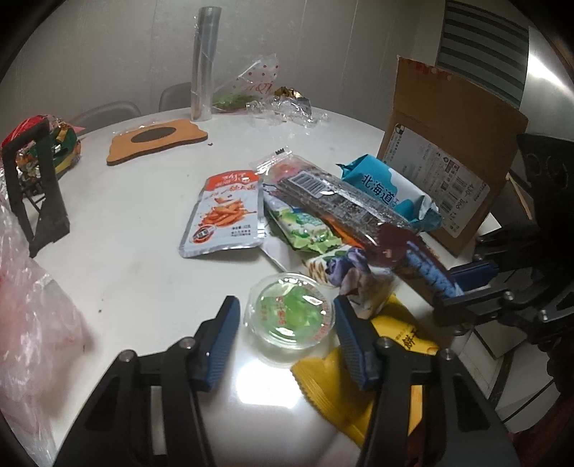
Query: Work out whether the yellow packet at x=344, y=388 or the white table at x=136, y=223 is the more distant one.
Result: white table
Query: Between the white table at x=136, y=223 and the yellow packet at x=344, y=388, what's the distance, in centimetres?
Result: 21.1
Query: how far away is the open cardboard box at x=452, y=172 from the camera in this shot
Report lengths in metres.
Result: 0.175
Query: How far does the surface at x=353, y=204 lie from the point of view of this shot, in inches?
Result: 6.0
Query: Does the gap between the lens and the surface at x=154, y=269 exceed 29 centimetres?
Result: No
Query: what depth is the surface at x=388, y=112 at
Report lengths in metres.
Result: 1.622
